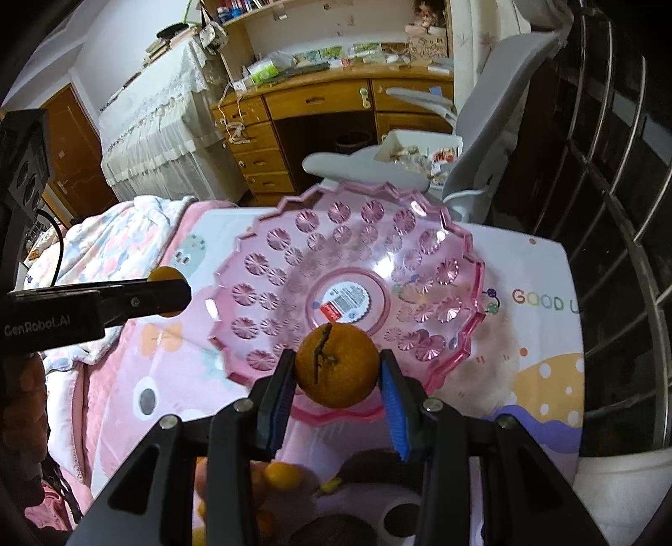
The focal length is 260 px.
distance from the spot at pixel (400, 424) to the spot at pixel (409, 489)?
(A) 5cm (B) 11cm (C) 7cm (D) 18cm
Answer: (D)
Estimate the true distance between the spot at pixel (191, 105) and the spot at pixel (381, 508).
(A) 694cm (B) 336cm (C) 163cm (D) 79cm
Answer: (C)
For this photo, is the spot at pixel (447, 239) or the spot at pixel (381, 508) closer to the camera?
(A) the spot at pixel (447, 239) (B) the spot at pixel (381, 508)
Answer: (B)
Which of the spot at pixel (400, 424) and the spot at pixel (191, 105) is at the front, depth-wise?
(A) the spot at pixel (191, 105) (B) the spot at pixel (400, 424)
Answer: (B)
Compute the depth of the spot at pixel (217, 122) in camera coordinates.
(A) 55cm (B) 103cm
Answer: (B)
What's the z-distance of the spot at pixel (409, 489) from the camera?
(A) 18cm (B) 37cm
Answer: (A)
Please report the distance between the lens and the spot at pixel (260, 172).
(A) 67cm (B) 253cm (C) 130cm (D) 492cm
Answer: (C)
